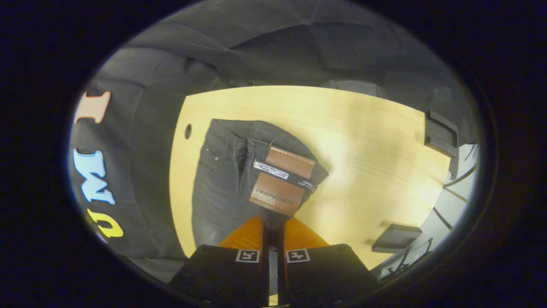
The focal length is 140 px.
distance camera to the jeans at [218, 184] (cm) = 23.7
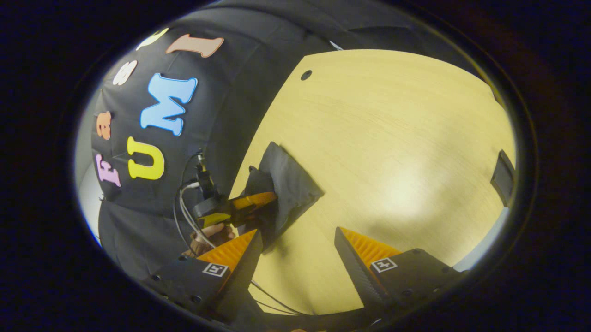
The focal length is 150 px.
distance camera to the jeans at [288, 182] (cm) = 29.1
